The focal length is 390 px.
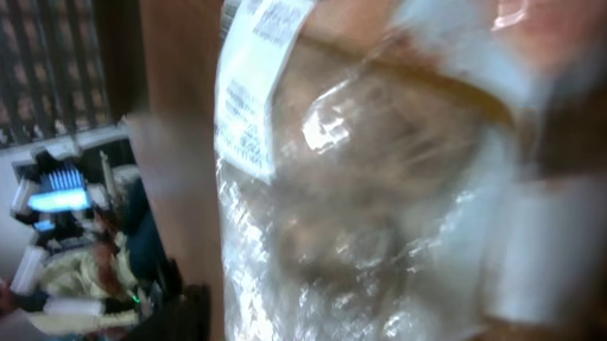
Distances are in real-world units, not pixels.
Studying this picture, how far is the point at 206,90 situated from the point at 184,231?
0.17 m

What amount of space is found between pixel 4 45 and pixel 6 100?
58mm

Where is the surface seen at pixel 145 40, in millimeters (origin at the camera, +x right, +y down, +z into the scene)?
(-149, -122, 364)

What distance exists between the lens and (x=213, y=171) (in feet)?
0.79

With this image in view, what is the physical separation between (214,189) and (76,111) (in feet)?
0.97

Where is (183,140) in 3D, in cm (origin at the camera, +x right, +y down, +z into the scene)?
(-9.1, -2.3, 29.6)

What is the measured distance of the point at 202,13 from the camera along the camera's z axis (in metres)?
0.21

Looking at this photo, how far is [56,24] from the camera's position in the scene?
393 millimetres

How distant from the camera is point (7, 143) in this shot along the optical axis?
433 millimetres

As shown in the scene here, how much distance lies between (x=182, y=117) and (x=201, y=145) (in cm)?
4.7

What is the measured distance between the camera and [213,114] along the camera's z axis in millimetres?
220

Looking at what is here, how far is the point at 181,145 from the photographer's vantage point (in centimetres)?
30.7

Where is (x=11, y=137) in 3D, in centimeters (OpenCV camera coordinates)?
(-32.3, -3.7, 43.1)

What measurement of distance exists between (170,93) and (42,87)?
0.677ft

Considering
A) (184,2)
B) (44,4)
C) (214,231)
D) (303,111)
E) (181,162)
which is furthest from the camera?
(44,4)

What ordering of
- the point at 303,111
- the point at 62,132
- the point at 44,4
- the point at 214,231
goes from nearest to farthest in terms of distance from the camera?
the point at 303,111
the point at 214,231
the point at 44,4
the point at 62,132

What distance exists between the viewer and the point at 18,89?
40.9cm

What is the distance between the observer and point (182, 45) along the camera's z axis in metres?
0.25

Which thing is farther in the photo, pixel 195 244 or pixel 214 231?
pixel 195 244

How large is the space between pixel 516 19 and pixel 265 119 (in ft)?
0.20

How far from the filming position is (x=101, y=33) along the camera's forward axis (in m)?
0.42

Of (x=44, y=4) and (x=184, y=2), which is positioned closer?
(x=184, y=2)

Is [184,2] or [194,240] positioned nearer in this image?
[184,2]
